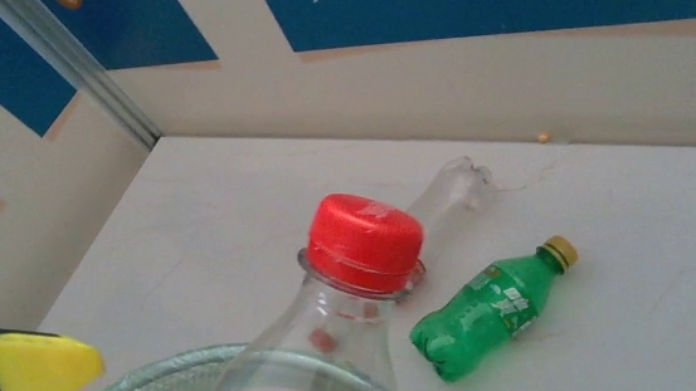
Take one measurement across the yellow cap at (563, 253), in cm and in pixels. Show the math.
Actual size ≈ 2.9 cm
Edges: (550, 239), (573, 264)
Size in pixels = √((573 − 550)² + (264 − 239)²) = 34 px
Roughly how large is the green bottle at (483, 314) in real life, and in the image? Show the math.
Actual size ≈ 15.9 cm
Edges: (428, 359), (571, 246)
Size in pixels = √((571 − 428)² + (359 − 246)²) = 182 px
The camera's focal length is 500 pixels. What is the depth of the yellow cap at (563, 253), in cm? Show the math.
Depth = focal length × actual size / size in pixels = 500 × 2.9 / 34 = 42.6 cm
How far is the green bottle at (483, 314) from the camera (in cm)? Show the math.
Depth = focal length × actual size / size in pixels = 500 × 15.9 / 182 = 43.7 cm
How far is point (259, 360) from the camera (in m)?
0.14
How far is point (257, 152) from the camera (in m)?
0.73
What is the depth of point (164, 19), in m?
0.63
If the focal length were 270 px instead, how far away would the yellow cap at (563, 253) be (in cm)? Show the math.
Depth = focal length × actual size / size in pixels = 270 × 2.9 / 34 = 23.0 cm
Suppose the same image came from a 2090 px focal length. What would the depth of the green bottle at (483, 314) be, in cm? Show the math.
Depth = focal length × actual size / size in pixels = 2090 × 15.9 / 182 = 182.6 cm
